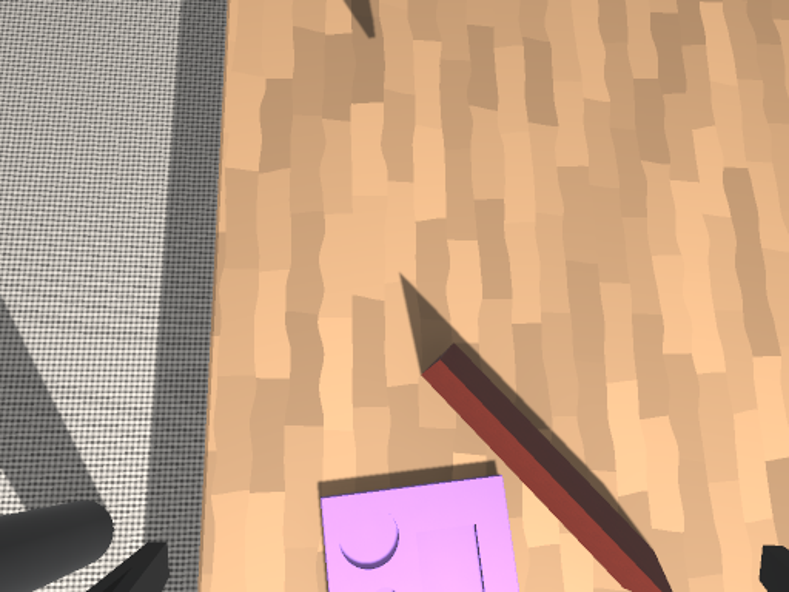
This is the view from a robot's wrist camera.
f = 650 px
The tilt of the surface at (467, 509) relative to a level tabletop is 0°.
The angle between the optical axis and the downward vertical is 15°.
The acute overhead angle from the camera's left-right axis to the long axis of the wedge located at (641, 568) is 46°.
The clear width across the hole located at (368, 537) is 1.2 inches.
